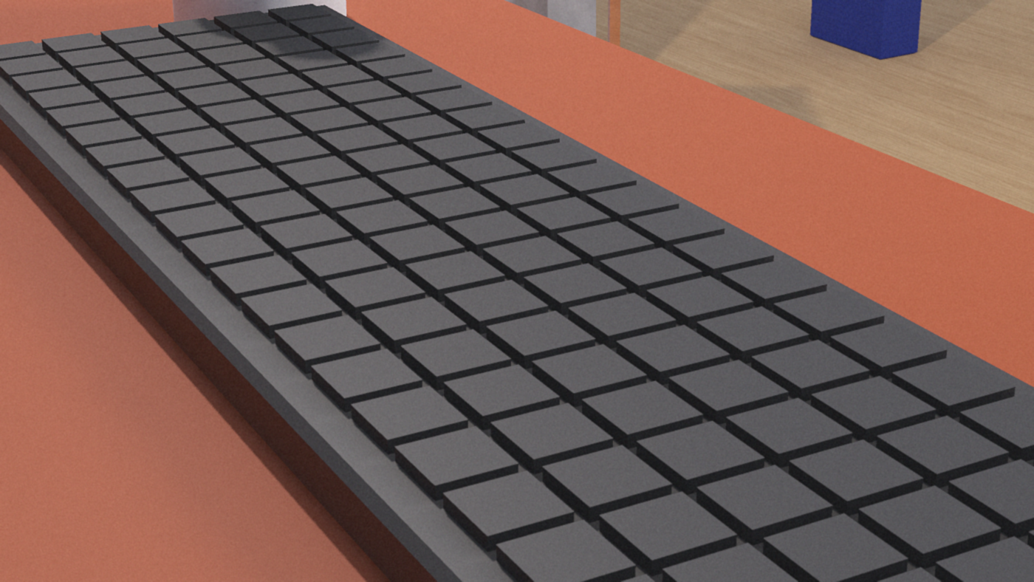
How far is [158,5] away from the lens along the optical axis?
2.241 feet

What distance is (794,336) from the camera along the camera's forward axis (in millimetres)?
361

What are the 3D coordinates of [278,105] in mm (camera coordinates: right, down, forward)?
(-66, -52, 507)

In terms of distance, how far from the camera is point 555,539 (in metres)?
0.290

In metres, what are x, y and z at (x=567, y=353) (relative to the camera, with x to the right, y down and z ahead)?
(0.010, 0.012, 0.354)

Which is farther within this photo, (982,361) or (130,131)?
(130,131)

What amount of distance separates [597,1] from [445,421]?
12.819ft

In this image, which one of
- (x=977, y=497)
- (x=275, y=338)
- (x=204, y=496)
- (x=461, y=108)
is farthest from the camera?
(x=461, y=108)

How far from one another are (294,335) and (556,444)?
70 millimetres

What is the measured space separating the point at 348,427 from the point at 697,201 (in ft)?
0.577

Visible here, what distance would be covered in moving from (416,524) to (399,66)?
264 mm

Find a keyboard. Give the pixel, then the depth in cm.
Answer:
[509,323], 36.8 cm

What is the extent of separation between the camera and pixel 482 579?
0.933 ft

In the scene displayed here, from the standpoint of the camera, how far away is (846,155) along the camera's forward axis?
516 mm

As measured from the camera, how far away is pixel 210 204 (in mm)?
436

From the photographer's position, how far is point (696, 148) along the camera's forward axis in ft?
1.715

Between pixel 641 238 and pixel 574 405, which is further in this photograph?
pixel 641 238

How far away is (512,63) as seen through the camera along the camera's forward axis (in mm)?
607
